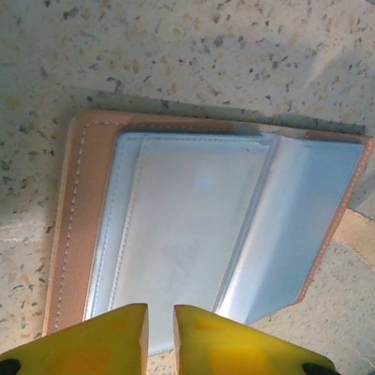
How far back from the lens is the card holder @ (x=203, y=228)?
The card holder @ (x=203, y=228) lies at roughly 13.6 centimetres from the camera.
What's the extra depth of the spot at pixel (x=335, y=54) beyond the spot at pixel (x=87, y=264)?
The offset in depth of the spot at pixel (x=335, y=54) relative to the spot at pixel (x=87, y=264) is 3.8 centimetres.
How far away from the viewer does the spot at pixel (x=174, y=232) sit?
In camera coordinates, the spot at pixel (x=174, y=232) has a depth of 12.8 centimetres.
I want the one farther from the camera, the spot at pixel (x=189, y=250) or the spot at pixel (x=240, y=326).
Of the spot at pixel (x=189, y=250) and the spot at pixel (x=240, y=326), the more distant from the viewpoint is the spot at pixel (x=189, y=250).
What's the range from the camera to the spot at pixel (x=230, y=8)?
The spot at pixel (x=230, y=8) lies at roughly 11.3 centimetres from the camera.
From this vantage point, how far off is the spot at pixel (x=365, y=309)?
Seen from the camera, the spot at pixel (x=365, y=309) lies at a depth of 33.3 centimetres.
